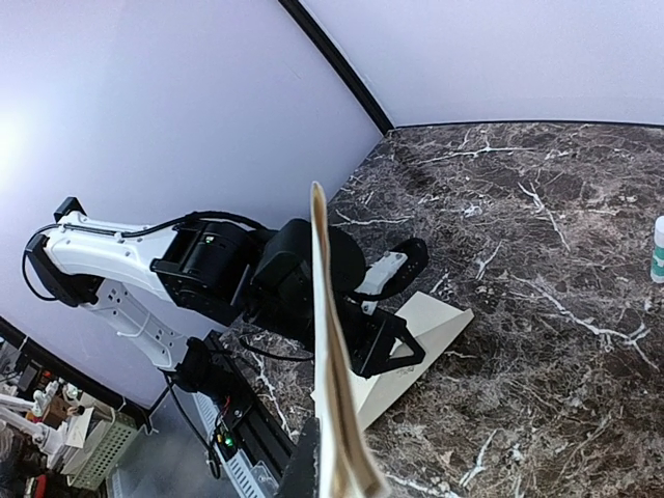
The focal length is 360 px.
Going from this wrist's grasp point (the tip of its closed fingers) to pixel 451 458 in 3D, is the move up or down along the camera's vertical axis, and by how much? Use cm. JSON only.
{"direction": "down", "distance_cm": 17.6}

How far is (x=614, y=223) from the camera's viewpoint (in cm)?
35.6

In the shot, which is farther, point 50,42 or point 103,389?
point 103,389

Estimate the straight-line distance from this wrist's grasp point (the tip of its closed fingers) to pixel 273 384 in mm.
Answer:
523

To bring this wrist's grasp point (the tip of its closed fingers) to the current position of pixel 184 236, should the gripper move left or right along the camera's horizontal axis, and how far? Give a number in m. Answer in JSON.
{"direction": "left", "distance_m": 0.125}

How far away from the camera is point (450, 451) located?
331 mm

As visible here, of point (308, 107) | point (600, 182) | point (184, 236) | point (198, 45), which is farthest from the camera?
point (308, 107)

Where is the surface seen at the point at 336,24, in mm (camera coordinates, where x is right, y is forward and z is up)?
(35, 753, 552)

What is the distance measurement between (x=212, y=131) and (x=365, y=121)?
0.434 meters

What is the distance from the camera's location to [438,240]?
0.557 m

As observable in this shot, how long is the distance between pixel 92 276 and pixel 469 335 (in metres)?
0.490

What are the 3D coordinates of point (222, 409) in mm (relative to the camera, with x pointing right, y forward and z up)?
(-183, 590, -293)

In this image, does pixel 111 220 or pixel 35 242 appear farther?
pixel 111 220

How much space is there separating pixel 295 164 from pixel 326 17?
0.389 meters

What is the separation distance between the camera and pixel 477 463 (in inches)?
11.96

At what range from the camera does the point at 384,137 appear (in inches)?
36.20

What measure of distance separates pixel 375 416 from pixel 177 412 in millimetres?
501

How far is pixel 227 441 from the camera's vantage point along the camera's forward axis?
545 millimetres

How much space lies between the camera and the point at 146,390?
29.92 inches

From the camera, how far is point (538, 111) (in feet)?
1.861

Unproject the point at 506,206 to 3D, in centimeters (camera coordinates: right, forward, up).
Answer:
(28.8, 50.3, 6.6)

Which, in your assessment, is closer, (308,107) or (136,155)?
(136,155)

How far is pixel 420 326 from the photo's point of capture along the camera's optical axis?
0.422 m

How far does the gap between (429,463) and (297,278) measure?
269 mm

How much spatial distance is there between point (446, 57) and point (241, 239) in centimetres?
59.9

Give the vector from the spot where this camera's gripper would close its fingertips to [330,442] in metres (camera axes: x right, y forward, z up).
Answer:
(0.002, -0.016, 0.005)

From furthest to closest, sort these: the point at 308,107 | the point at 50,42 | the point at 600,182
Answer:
the point at 308,107 > the point at 50,42 > the point at 600,182
